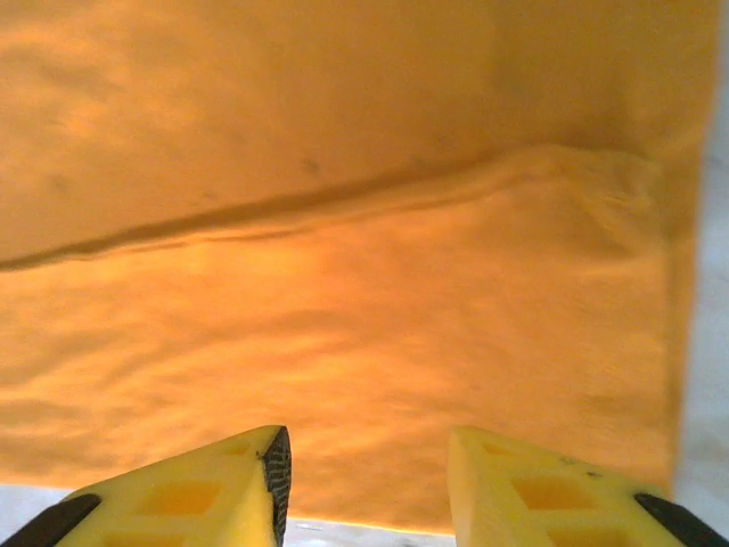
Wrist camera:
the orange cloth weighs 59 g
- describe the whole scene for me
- a big orange cloth lies on a pale, whitish surface, with part of it folded over so an edge runs across the middle. two yellow gripper fingers with black parts poke in from the bottom of the view.
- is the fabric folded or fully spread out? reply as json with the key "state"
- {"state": "folded"}
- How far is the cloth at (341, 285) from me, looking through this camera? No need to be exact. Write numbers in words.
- Fifteen centimetres
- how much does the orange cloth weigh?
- 59 g
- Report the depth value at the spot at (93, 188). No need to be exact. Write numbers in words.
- Sixteen centimetres
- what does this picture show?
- a close view of orange fabric on a light surface, with a yellow two-fingered gripper just in front of it.
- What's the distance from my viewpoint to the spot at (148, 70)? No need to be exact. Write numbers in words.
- Fourteen centimetres
